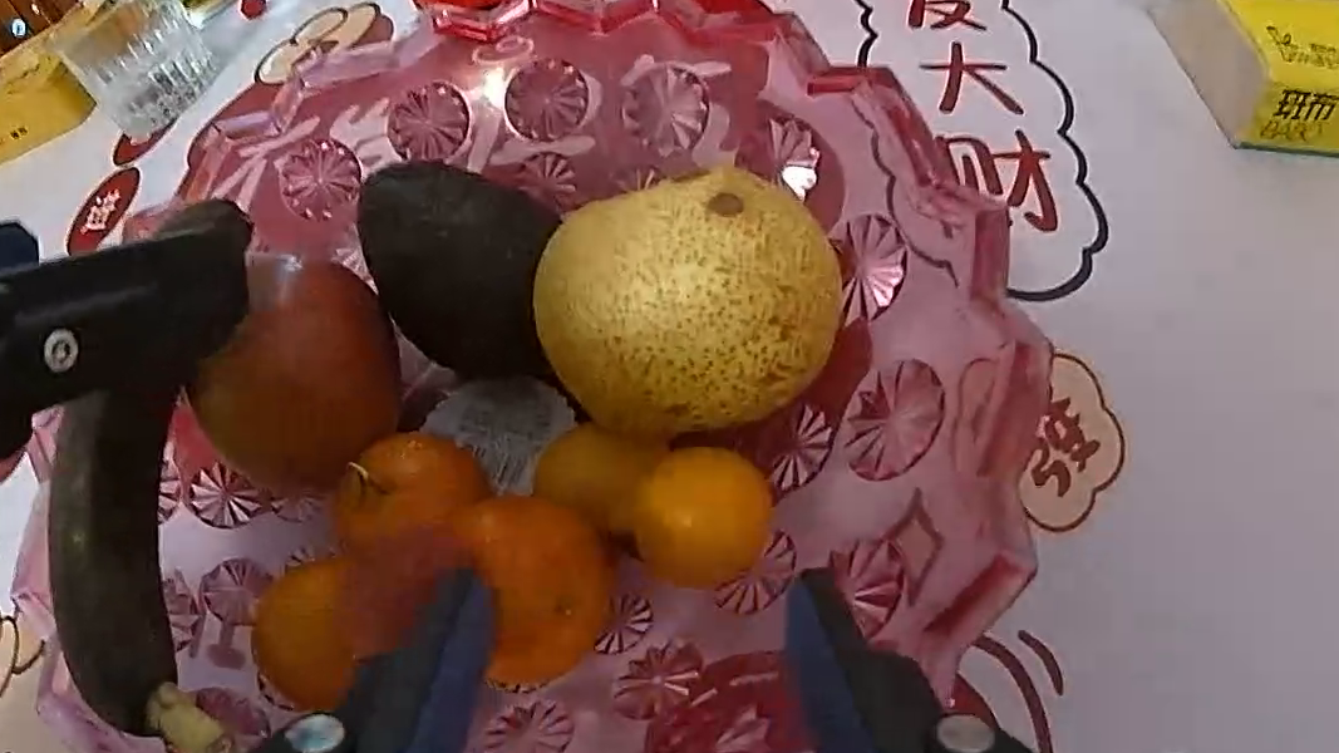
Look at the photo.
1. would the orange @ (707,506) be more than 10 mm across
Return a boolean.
True
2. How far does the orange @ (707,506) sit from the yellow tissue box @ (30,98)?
Around 21.7 in
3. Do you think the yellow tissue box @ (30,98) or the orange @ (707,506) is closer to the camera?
The orange
